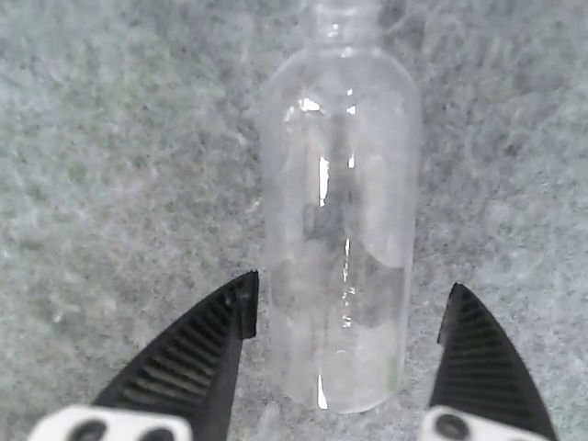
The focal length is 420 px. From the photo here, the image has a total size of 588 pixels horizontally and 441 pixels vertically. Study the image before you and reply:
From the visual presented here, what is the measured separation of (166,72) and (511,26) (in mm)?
106

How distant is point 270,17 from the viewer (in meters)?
0.121

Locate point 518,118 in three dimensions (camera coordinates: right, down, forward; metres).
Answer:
(0.075, -0.033, 0.138)

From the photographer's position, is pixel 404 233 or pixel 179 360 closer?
pixel 179 360

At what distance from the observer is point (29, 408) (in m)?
0.155

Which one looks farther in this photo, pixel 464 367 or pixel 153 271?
pixel 153 271

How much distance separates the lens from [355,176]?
125 millimetres

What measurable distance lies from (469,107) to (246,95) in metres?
0.071

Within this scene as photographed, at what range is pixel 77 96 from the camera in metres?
0.123

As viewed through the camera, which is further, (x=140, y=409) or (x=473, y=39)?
(x=473, y=39)

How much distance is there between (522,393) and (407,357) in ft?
0.262

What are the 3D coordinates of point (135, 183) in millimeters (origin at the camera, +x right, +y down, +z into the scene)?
(-49, -11, 132)

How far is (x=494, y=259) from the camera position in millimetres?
154

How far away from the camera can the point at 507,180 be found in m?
0.145

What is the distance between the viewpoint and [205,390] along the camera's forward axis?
3.46 inches

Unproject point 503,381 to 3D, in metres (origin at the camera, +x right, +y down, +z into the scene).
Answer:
(0.045, 0.035, 0.089)

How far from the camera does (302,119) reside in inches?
4.80

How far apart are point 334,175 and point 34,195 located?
3.68 inches

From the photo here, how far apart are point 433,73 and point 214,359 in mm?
105

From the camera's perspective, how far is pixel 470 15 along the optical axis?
0.414ft
